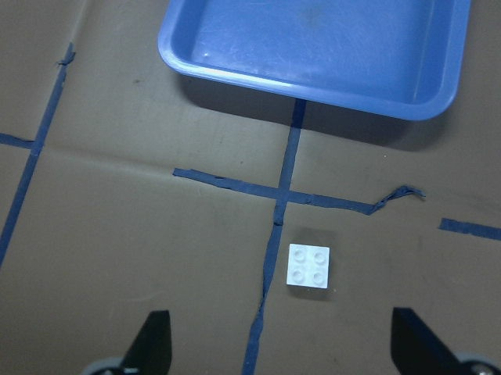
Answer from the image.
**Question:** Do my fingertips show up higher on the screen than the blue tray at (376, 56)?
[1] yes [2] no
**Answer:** [2]

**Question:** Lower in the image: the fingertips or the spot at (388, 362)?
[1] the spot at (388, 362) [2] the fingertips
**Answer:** [1]

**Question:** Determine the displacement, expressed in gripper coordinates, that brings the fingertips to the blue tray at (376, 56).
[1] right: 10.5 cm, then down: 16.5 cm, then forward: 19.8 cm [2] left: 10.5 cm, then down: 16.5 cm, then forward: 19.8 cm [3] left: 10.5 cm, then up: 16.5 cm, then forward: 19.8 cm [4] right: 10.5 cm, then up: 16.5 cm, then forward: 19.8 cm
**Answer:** [4]

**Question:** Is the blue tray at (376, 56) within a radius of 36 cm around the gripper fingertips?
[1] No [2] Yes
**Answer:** [2]

